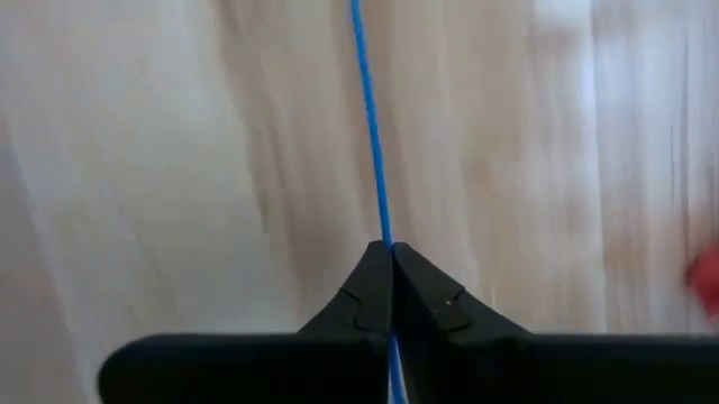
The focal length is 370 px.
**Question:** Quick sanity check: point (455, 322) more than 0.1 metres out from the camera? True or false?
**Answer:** False

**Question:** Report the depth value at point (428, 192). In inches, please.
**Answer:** 5.2 inches

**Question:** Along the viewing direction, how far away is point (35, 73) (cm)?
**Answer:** 8.4 centimetres

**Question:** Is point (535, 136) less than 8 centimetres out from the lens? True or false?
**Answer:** False

